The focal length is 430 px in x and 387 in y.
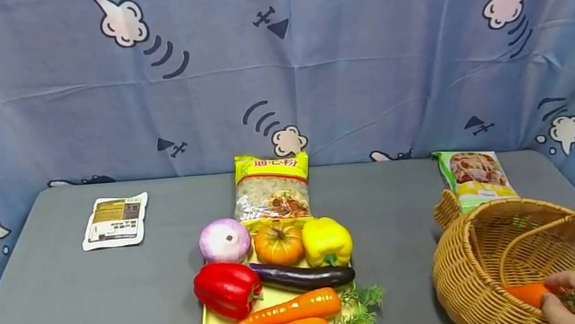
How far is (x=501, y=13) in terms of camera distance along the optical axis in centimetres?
70.0

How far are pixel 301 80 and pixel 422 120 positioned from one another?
0.248 metres

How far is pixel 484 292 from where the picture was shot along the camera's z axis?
497mm

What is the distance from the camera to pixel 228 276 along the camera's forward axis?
58.4 cm

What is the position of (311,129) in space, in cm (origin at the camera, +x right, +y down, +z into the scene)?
(4.5, -6.8, 81.3)

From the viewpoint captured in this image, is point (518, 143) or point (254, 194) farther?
point (518, 143)

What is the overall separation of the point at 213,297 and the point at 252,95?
384 mm

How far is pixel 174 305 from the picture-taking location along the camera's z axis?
0.626m

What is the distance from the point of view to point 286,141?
83.9cm

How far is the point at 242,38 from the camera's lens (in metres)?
0.689

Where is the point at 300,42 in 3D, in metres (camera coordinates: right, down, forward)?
(0.022, -0.217, 0.704)

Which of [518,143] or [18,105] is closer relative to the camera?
[18,105]

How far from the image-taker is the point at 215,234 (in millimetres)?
644

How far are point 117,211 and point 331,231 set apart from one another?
1.236ft

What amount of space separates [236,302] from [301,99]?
400 millimetres

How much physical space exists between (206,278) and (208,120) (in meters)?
0.331

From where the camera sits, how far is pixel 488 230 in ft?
2.224

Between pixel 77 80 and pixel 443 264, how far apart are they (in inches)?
25.17

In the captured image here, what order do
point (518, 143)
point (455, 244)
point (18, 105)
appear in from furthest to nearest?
point (518, 143), point (18, 105), point (455, 244)

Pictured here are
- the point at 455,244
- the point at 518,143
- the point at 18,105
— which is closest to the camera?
the point at 455,244

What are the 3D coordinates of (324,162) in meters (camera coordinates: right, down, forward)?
(0.075, 0.000, 0.862)

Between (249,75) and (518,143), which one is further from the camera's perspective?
(518,143)

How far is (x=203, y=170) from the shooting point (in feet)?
2.812
